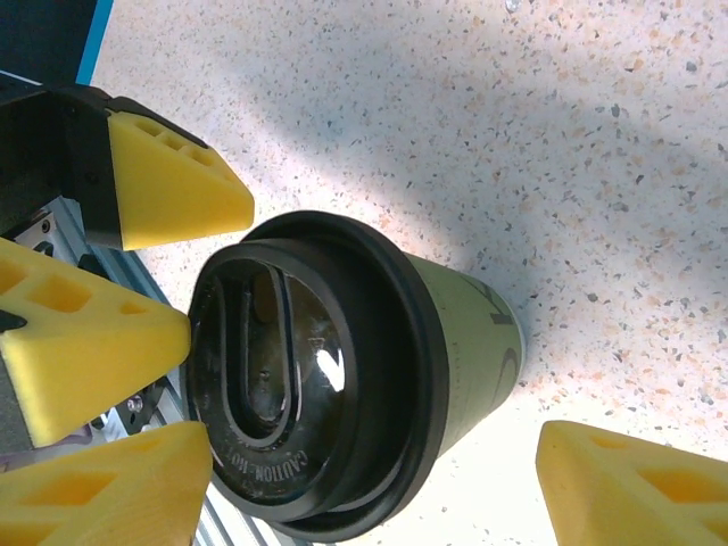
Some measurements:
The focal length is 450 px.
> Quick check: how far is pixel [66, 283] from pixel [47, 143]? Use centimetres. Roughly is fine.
I'd say 9 cm.
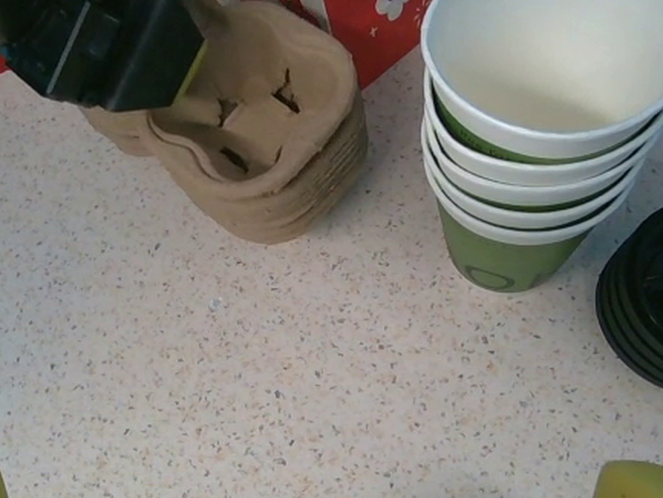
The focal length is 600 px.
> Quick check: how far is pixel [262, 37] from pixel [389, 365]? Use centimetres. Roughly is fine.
I'd say 20 cm.
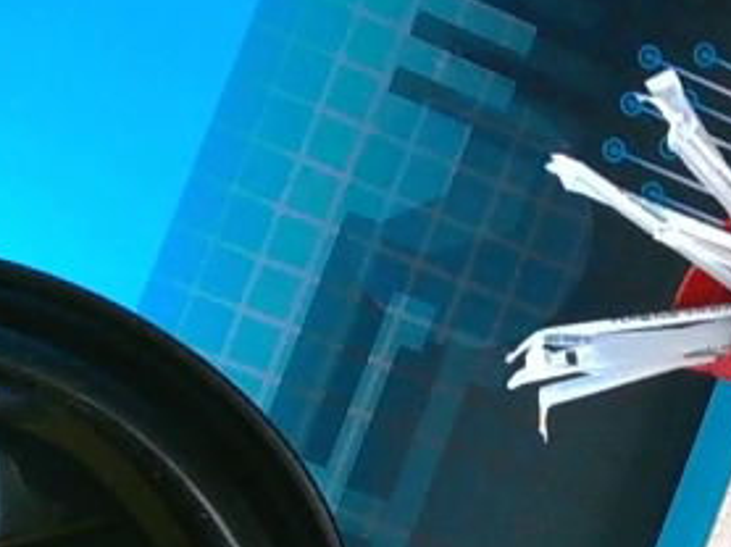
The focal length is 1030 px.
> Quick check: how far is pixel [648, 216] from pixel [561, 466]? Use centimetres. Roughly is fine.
I'd say 23 cm.
